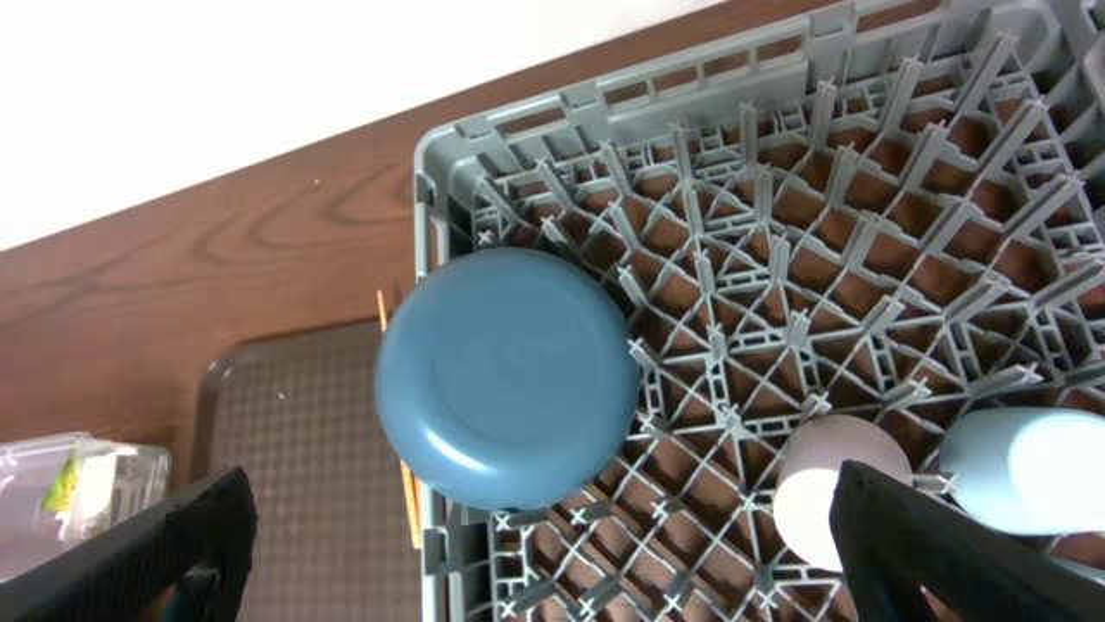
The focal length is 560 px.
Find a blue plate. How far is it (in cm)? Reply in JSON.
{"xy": [501, 380], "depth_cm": 37.9}
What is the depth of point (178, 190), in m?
0.733
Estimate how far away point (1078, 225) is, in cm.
37.1
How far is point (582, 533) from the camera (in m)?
0.439
